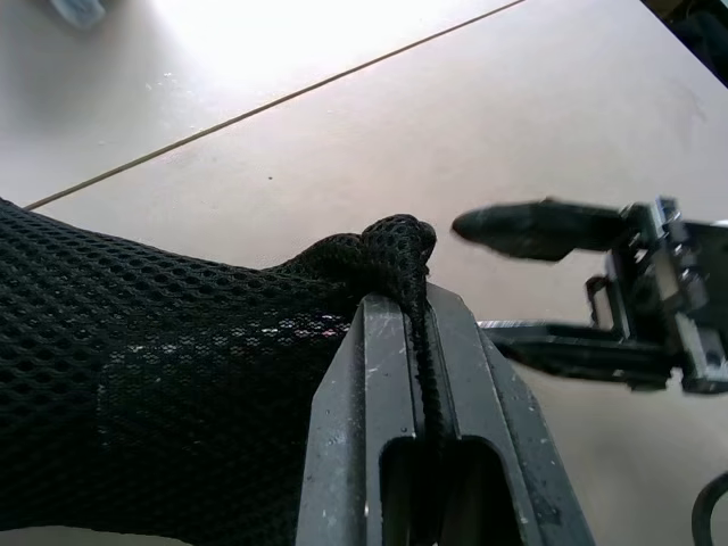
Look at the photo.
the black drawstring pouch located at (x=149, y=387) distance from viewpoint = 11.7 cm
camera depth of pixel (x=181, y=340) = 10.5 cm
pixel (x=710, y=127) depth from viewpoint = 45.0 cm
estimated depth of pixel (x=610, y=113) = 42.2 cm
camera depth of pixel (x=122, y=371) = 12.1 cm
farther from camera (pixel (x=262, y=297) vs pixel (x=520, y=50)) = Pixel (x=520, y=50)
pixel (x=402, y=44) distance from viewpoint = 37.3 cm
